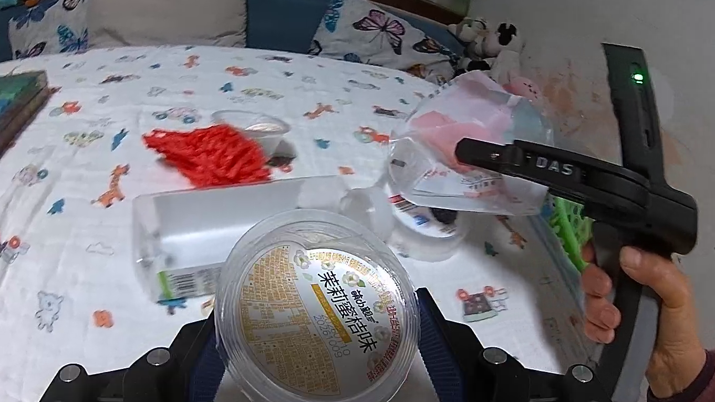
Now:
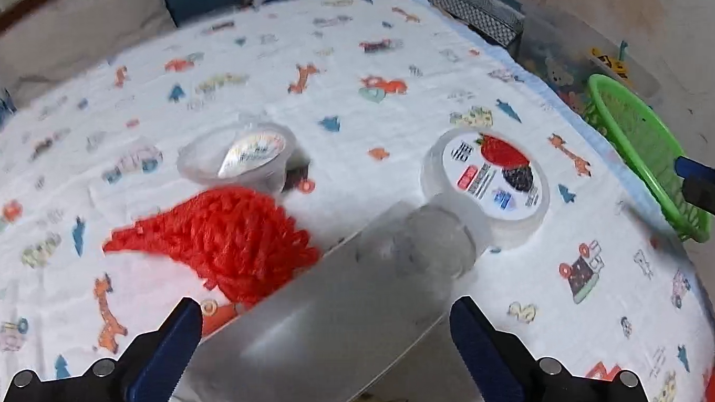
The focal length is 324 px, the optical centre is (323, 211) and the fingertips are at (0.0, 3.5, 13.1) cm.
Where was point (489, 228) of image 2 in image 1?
[396, 228]
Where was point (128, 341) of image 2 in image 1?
[120, 202]
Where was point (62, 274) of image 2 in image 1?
[93, 155]
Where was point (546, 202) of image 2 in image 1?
[461, 238]
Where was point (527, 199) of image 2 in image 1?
[443, 228]
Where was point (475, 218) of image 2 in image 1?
[384, 213]
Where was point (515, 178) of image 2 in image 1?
[439, 213]
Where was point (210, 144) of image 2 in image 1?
[235, 118]
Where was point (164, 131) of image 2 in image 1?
[208, 105]
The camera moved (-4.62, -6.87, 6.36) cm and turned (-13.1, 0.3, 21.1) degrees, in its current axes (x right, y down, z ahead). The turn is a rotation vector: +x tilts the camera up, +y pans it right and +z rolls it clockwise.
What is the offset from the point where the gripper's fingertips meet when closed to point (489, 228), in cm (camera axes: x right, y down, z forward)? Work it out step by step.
In image 1: (396, 228)
Lens distortion: too large to triangulate
Depth by eye ≈ 16.8 cm
Right of the camera ≈ 9.5 cm
Down from the camera ≈ 0.9 cm
From the fingertips = (right, down, depth) − fingertips = (9.5, 0.9, 16.8) − (0.0, 3.5, 13.1) = (9.5, -2.6, 3.7) cm
Between the fingers? no
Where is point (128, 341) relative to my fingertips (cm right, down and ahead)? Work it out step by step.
In image 1: (120, 202)
Lens distortion: too large to triangulate
Depth by eye ≈ 14.6 cm
Right of the camera ≈ -10.9 cm
Down from the camera ≈ 7.2 cm
From the fingertips = (right, down, depth) − fingertips = (-10.9, 7.2, 14.6) − (0.0, 3.5, 13.1) = (-10.9, 3.7, 1.5) cm
Between the fingers? no
